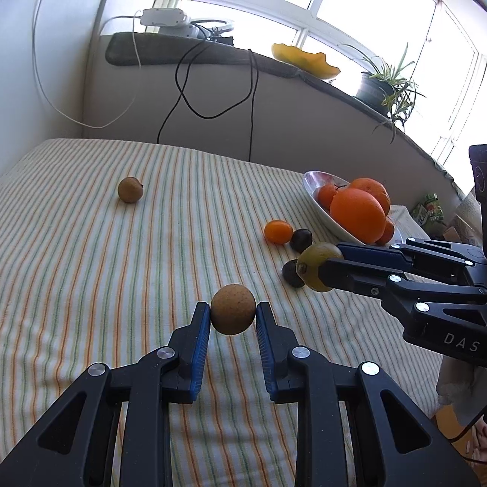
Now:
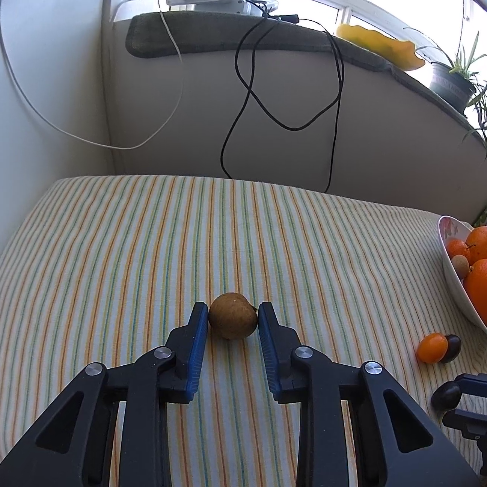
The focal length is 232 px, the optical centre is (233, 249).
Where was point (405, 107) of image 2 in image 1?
[313, 105]
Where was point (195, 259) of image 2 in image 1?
[119, 170]
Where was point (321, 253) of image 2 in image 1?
[194, 174]
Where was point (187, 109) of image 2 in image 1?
[139, 104]
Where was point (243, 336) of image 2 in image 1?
[131, 192]
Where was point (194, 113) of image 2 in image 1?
[143, 108]
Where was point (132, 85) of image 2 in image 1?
[104, 84]
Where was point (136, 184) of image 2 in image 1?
[96, 141]
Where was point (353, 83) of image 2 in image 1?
[265, 87]
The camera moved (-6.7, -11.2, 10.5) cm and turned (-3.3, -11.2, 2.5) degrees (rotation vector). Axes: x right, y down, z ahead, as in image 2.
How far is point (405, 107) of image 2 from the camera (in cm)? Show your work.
Same point in image 1: (313, 105)
Lens distortion: too large to triangulate
Depth ≈ 28.6 cm
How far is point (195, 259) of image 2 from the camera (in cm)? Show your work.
Same point in image 1: (119, 170)
Lens distortion: too large to triangulate
Depth ≈ 15.3 cm
